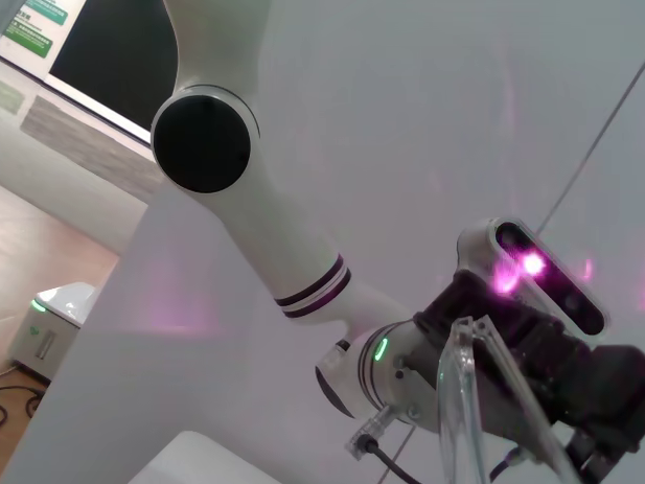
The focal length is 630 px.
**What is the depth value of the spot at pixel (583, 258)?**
About 66.0 centimeters.

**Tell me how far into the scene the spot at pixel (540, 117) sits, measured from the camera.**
About 65.8 centimeters.

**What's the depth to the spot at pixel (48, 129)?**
About 495.0 centimeters.

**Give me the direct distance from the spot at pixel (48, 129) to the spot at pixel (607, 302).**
About 501.0 centimeters.

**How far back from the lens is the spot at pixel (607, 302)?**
About 65.9 centimeters.

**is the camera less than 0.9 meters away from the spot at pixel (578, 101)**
Yes.

